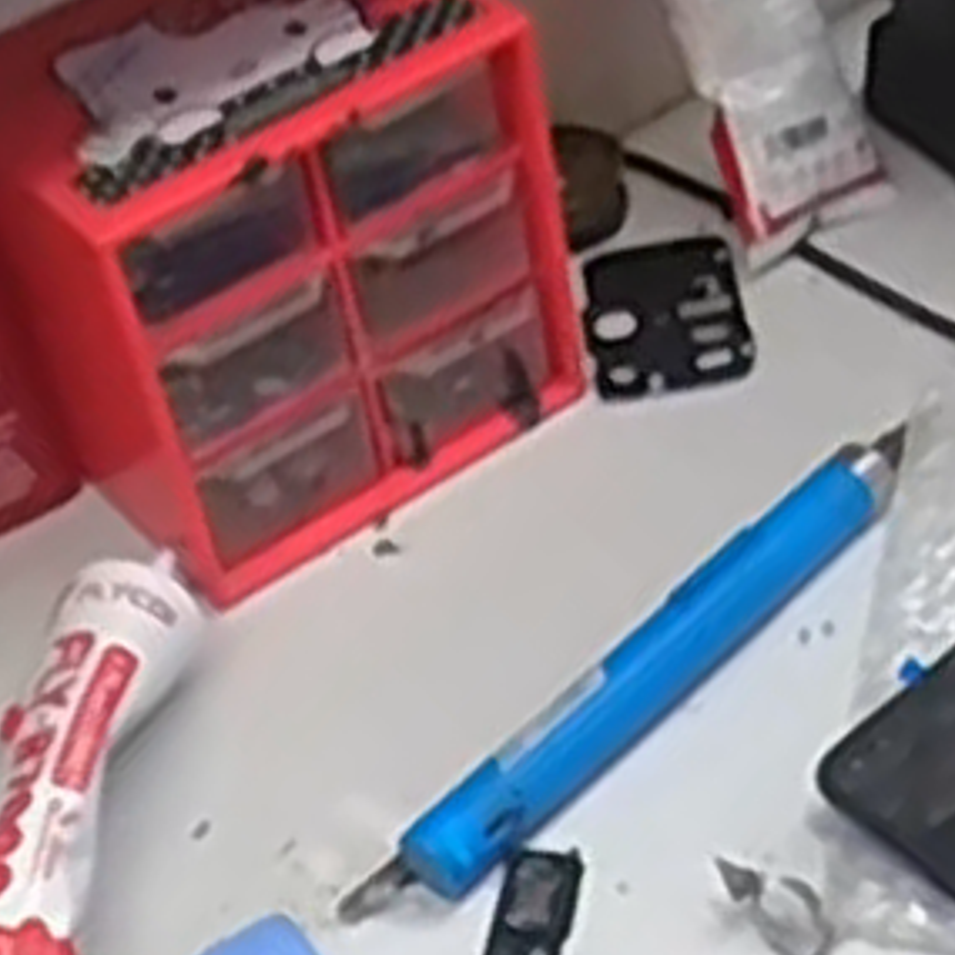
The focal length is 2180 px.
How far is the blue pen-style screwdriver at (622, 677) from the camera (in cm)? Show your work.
Edges: (345, 922), (903, 425)
Real span parallel to the image plane ~ 18.0 cm
Apparent span = sqrt((903 - 345)**2 + (922 - 425)**2) = 747 px
Depth = focal length * real span / apparent span = 2180 * 18.0 / 747 = 52.5 cm
